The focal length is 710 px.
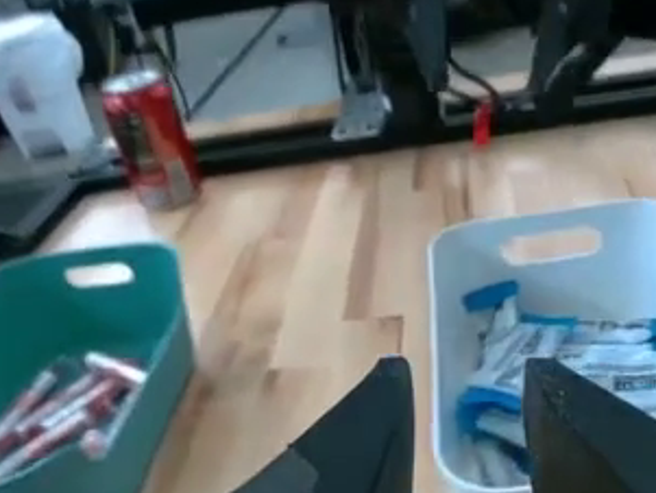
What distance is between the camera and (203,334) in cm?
51.5

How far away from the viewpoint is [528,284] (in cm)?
41.0

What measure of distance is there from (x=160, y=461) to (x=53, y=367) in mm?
134

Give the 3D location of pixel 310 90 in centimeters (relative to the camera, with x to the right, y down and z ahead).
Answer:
(-7.9, -80.2, 369.4)

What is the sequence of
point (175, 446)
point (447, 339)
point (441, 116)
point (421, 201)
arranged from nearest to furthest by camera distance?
point (447, 339), point (175, 446), point (421, 201), point (441, 116)

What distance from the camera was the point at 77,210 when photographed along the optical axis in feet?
2.498

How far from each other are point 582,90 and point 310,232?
1.054ft

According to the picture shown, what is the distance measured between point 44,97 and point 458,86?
3.388 metres

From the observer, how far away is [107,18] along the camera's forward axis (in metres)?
1.109

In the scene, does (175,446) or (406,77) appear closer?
(175,446)

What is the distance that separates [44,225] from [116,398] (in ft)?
1.054

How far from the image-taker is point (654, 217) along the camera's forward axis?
374 millimetres

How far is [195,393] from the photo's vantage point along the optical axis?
45.7 centimetres

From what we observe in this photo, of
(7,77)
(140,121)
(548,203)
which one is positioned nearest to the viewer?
(548,203)

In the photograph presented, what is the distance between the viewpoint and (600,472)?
0.232ft

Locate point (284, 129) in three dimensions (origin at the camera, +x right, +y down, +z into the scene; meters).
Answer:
(-0.046, -0.128, 0.792)

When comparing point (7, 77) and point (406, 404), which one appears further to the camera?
point (7, 77)

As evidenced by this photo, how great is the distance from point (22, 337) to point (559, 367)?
46.4 cm

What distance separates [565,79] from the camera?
26.35 inches

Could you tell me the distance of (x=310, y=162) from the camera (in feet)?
2.425

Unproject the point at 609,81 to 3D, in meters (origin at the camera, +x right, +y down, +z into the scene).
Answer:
(0.289, -0.169, 0.700)

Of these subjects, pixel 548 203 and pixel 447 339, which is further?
pixel 548 203

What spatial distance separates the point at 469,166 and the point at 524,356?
330mm
